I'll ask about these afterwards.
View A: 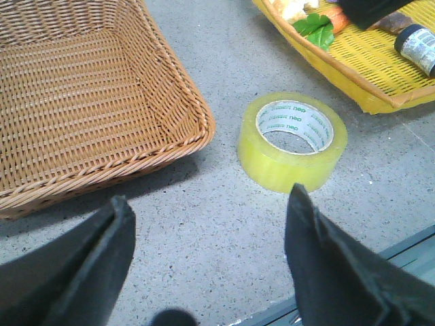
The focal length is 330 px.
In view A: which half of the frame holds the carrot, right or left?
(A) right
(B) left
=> A
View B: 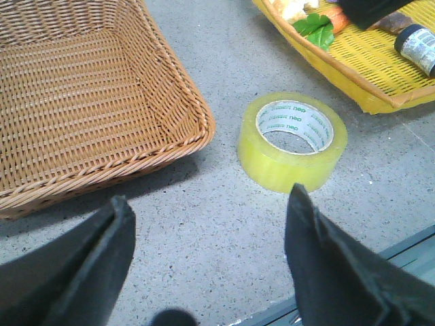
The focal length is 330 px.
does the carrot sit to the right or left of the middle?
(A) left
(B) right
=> B
